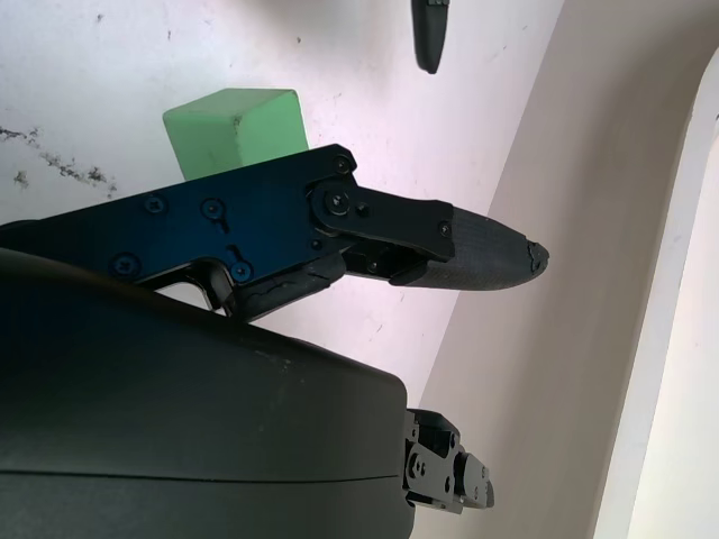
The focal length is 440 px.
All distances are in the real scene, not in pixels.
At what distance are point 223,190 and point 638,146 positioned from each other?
995 millimetres

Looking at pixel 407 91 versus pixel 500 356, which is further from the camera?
pixel 500 356

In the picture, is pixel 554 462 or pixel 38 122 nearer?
pixel 38 122

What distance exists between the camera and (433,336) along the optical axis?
655mm

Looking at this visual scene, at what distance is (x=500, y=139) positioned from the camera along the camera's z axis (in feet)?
2.40

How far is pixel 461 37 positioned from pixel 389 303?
313mm

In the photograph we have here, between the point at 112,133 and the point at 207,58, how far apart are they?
0.218ft

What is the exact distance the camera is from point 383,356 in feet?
1.70

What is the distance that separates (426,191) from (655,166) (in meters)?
0.58

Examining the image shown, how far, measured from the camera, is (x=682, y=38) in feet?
2.96

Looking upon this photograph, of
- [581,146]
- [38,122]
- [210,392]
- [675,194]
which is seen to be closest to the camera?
[210,392]

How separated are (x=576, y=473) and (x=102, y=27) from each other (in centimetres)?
78.5

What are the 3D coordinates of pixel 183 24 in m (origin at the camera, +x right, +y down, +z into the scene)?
(-0.091, -0.121, 0.215)

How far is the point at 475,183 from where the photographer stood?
0.67 meters

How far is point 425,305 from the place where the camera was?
0.60 metres

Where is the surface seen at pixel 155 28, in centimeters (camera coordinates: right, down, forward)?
(-9.9, -11.3, 20.4)

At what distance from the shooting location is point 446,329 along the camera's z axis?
702 millimetres

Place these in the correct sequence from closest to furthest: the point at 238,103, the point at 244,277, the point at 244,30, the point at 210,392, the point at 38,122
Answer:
the point at 210,392, the point at 244,277, the point at 38,122, the point at 238,103, the point at 244,30

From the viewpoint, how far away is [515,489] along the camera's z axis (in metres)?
0.70

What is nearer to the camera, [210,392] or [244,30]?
[210,392]

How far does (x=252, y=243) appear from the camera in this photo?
0.272ft

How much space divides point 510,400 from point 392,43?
0.62 m

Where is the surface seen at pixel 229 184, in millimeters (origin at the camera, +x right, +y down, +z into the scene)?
(-26, -16, 82)
